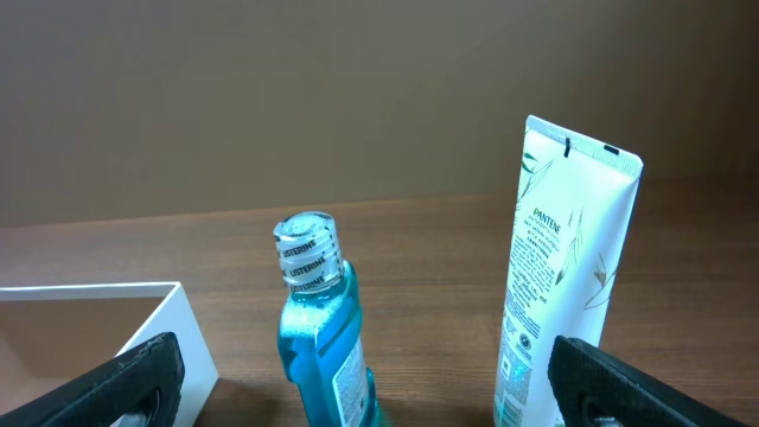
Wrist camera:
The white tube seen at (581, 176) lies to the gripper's right.
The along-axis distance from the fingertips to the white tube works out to 7.3 cm.
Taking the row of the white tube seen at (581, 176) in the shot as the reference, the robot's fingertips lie below it.
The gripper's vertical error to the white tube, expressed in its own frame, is 2.1 cm up.
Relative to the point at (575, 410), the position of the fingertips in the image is higher.
